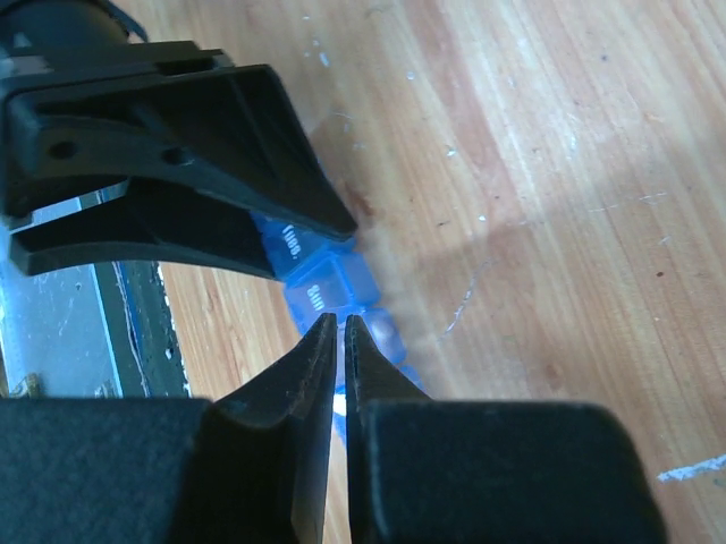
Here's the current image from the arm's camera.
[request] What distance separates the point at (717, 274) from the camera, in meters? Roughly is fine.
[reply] approx. 0.13 meters
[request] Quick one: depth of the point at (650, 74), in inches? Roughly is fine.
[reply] approx. 5 inches
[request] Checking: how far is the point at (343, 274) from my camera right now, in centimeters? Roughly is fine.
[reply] approx. 19 centimeters
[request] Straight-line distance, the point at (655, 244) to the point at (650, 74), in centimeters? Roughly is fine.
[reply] approx. 5 centimeters
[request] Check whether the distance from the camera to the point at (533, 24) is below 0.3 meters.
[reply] yes
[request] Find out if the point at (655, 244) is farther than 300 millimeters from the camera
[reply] no
